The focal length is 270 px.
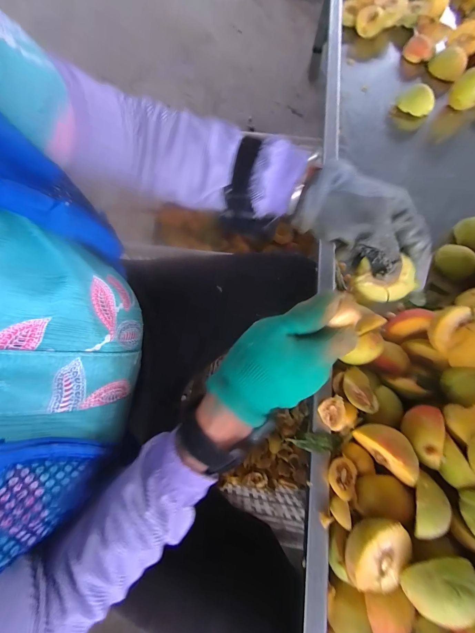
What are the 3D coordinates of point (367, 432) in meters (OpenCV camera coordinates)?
(0.133, 0.118, 0.276)

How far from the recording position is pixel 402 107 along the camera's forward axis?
510 millimetres

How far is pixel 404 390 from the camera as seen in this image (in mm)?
316

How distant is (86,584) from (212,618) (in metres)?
0.19

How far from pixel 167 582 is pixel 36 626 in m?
0.18

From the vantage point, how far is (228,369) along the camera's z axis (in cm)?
21.0

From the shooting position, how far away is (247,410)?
20.0cm

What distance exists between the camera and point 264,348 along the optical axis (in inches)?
8.01

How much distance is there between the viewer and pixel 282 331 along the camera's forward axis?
204mm

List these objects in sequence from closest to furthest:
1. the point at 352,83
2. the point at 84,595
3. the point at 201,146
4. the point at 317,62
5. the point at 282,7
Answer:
1. the point at 84,595
2. the point at 201,146
3. the point at 352,83
4. the point at 317,62
5. the point at 282,7

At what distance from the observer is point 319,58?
1.12 meters

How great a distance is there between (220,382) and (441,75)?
779mm

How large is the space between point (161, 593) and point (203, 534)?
73mm

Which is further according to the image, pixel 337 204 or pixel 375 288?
pixel 375 288

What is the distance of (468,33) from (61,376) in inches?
36.82

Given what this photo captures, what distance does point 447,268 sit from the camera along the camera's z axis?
0.41 meters

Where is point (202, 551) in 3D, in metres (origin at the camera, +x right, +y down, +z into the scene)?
(-0.044, 0.299, 0.345)

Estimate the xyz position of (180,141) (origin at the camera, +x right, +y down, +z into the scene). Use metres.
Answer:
(-0.053, -0.165, 0.256)

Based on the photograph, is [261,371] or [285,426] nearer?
[261,371]

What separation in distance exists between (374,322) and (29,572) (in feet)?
1.20

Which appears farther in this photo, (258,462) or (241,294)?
(258,462)

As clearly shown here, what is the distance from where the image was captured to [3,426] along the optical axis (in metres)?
0.17

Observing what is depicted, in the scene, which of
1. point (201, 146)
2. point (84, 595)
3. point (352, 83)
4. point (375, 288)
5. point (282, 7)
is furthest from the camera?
point (282, 7)
